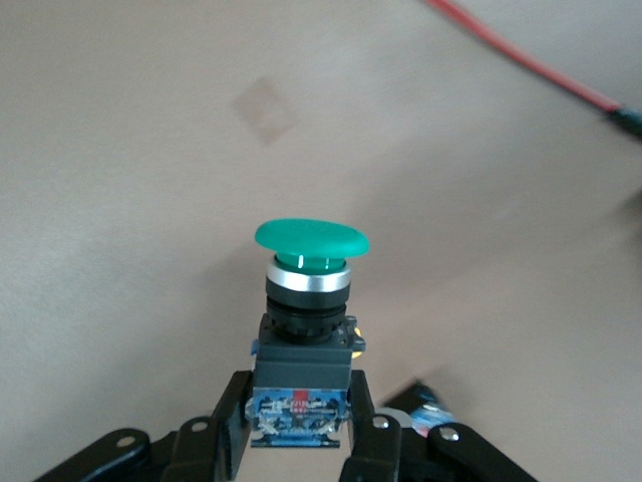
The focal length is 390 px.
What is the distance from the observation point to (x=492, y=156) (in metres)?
0.225

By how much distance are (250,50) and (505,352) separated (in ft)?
0.779

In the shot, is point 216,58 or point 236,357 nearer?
point 216,58

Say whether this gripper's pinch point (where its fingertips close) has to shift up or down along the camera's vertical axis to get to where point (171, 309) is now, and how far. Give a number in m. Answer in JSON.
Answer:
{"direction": "up", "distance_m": 0.025}

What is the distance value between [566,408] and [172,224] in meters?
0.284

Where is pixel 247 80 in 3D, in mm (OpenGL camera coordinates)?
(-40, 86, -203)

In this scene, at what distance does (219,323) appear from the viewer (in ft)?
0.747

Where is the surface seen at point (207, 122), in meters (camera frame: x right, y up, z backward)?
(-0.062, 0.065, -0.205)

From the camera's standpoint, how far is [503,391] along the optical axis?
25.8 cm

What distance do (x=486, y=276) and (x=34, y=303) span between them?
26.3cm

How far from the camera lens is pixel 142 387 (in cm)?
23.1

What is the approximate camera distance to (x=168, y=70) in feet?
0.650

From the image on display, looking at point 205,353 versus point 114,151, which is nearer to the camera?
point 114,151

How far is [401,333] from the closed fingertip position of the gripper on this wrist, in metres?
0.097

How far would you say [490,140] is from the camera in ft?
0.732

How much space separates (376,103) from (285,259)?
0.405ft

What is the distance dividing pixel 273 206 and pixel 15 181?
13.4cm

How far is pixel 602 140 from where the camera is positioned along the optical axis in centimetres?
23.0

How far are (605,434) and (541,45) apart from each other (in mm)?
264

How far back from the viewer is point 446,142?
0.221m

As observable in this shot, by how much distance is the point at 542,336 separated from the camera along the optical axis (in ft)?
0.829

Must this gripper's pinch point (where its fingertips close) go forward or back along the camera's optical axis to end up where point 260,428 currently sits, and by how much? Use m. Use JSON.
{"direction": "back", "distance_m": 0.030}

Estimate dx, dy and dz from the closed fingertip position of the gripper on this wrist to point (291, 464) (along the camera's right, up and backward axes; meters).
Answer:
(-0.011, -0.080, -0.088)

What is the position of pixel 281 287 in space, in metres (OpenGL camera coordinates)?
(-0.014, -0.014, -0.129)
